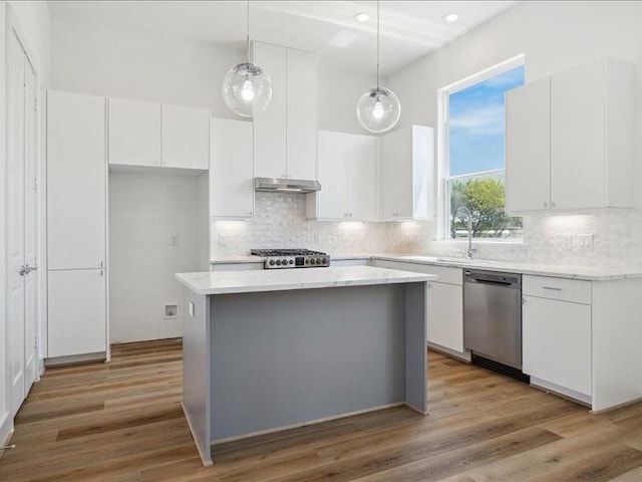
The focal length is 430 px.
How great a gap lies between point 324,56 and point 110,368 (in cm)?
418

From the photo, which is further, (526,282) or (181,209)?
(181,209)

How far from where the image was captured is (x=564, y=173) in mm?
3408

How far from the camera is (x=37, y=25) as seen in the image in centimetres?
367

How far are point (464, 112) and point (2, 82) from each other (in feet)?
14.0

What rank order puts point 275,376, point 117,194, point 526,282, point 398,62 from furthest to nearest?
point 398,62, point 117,194, point 526,282, point 275,376

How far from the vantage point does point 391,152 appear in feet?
17.8

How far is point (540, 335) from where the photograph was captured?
3.29 m

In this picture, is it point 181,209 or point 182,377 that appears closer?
point 182,377

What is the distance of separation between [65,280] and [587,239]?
14.8 ft

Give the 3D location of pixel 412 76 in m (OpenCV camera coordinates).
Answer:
(1.18, -2.11, 5.58)

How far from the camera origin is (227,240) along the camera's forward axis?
509 centimetres

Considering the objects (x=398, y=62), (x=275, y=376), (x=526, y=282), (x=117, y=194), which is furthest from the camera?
(x=398, y=62)

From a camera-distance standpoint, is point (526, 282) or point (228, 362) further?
point (526, 282)

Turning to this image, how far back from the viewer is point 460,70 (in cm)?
485

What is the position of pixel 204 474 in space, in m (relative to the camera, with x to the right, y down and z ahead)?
(-0.59, 1.17, 2.19)

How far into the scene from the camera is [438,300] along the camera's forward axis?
4.30m

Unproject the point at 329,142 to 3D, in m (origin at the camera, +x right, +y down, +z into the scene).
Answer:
(0.10, -1.22, 5.35)

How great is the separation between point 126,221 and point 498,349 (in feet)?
12.9

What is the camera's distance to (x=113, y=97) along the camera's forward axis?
4414 mm

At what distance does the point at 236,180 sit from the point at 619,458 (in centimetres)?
396

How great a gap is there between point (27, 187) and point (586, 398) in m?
4.28

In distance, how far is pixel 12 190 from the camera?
2715 mm
